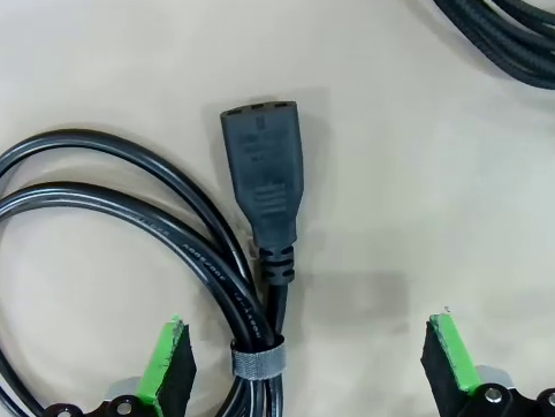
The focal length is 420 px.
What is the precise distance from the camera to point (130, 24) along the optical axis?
12.7 centimetres

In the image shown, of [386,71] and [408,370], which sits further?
[408,370]

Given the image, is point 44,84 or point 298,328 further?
point 298,328

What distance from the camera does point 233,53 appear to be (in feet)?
0.426

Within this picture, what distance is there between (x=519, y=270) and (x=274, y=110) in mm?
119

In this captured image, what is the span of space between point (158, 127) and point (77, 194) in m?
0.037

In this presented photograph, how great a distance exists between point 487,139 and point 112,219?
0.457ft

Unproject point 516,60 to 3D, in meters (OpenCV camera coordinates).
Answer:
(0.078, -0.050, 0.116)

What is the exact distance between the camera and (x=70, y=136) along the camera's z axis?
5.18 inches

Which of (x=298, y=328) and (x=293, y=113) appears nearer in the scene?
(x=293, y=113)

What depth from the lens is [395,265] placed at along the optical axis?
0.150m

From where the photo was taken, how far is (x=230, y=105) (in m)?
0.134

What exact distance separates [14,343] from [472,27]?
8.79 inches

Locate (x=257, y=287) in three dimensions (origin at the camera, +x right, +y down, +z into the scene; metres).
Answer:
(-0.007, 0.029, 0.150)

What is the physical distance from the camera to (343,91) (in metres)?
0.133

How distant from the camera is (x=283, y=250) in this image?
0.139m

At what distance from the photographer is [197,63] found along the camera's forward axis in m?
0.131

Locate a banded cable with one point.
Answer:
(266, 182)
